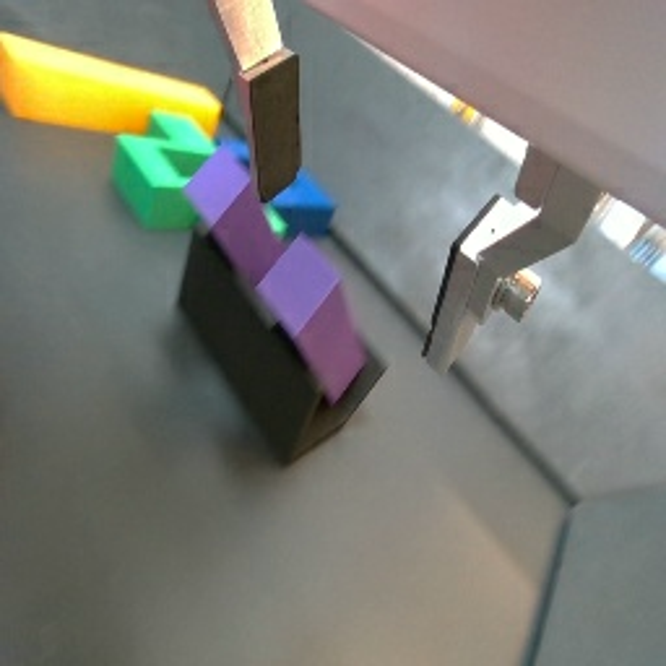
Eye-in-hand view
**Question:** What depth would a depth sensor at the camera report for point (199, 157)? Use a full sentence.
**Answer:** Along the camera's viewing axis, point (199, 157) is 38.3 cm out.

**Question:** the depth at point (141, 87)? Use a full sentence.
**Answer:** The distance between the camera and point (141, 87) comes out to 39.6 cm.

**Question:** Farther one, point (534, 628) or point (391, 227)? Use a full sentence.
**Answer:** Given point (534, 628) and point (391, 227), the farther one from the lens is point (391, 227).

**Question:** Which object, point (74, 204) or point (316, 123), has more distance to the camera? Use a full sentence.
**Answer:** Given point (74, 204) and point (316, 123), the farther one from the lens is point (316, 123).

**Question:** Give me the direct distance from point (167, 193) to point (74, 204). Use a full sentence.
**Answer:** As the crow flies, point (167, 193) to point (74, 204) is 6.6 cm.

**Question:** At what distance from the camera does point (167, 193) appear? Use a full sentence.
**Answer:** The camera depth at point (167, 193) is 31.6 cm.

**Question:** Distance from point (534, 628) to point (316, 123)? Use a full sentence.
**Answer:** Measured in 3D, the distance from point (316, 123) to point (534, 628) is 46.4 cm.

